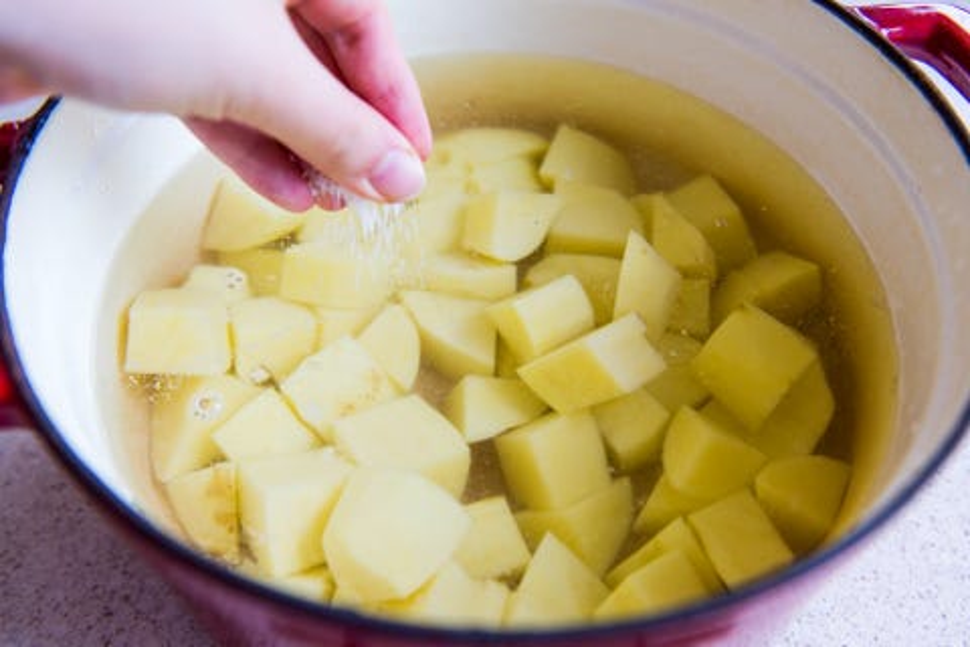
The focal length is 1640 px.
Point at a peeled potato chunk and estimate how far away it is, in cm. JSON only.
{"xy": [595, 366], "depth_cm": 42.5}
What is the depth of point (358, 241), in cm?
47.1
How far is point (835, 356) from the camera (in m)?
0.46
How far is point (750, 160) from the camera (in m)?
0.49
